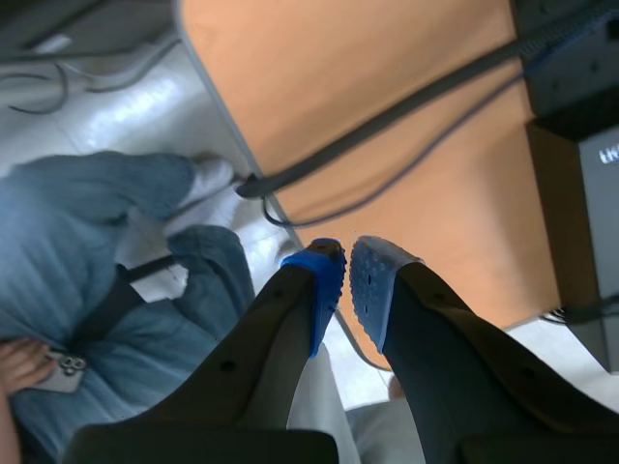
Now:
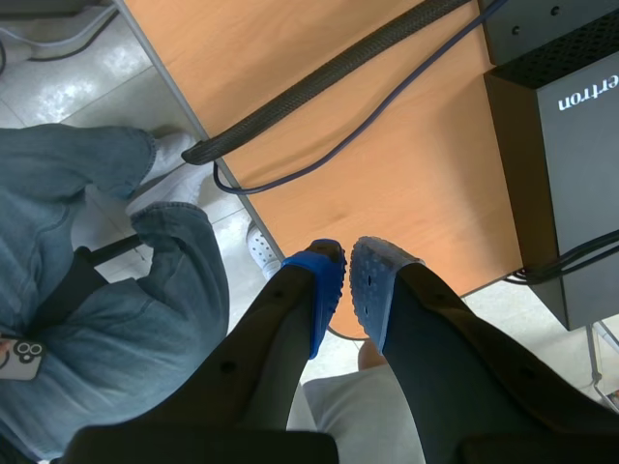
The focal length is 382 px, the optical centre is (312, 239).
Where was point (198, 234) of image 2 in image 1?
[231, 257]
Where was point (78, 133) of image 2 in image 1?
[128, 160]
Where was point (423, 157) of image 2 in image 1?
[464, 198]
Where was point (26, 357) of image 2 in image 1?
[69, 370]
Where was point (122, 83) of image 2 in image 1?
[167, 113]
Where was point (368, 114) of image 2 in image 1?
[413, 158]
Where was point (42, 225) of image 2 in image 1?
[92, 245]
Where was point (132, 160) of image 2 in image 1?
[173, 185]
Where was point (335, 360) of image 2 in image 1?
[357, 388]
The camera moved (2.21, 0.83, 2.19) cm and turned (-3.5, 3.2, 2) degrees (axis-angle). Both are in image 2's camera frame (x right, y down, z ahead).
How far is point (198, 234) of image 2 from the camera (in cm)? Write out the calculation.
Match in image 1: (231, 257)
Lens distortion: small
With the camera's turn undone = (231, 257) rotated by (3.5, -3.2, -2) degrees = (209, 237)
Shift in x = 209 - 198 = 11 px
Pixels from centre = 209 - 312 = -103 px
Depth = (focal length * move right - pixels from centre * move ahead) / shift = (382 * 2.21 - (-103) * 2.19) / 11 = (844.22 - (-225.57)) / 11 = 1069.79 / 11 = 97.3 cm
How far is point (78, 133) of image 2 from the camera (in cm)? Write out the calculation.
Match in image 1: (128, 160)
Lens distortion: small
With the camera's turn undone = (128, 160) rotated by (3.5, -3.2, -2) degrees = (95, 140)
Shift in x = 95 - 78 = 17 px
Pixels from centre = 95 - 312 = -217 px
Depth = (focal length * move right - pixels from centre * move ahead) / shift = (382 * 2.21 - (-217) * 2.19) / 17 = (844.22 - (-475.23)) / 17 = 1319.45 / 17 = 77.6 cm
